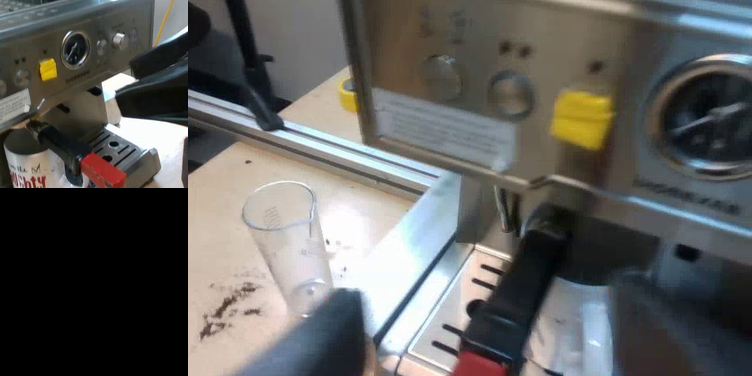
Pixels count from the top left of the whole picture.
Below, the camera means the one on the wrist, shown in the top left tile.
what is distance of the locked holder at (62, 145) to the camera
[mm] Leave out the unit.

310

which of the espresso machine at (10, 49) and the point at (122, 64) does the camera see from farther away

point at (122, 64)

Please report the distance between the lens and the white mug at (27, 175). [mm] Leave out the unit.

387

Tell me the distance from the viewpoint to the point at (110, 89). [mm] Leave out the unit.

858

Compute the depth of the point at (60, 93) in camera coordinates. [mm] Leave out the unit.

332

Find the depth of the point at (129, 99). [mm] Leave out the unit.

205

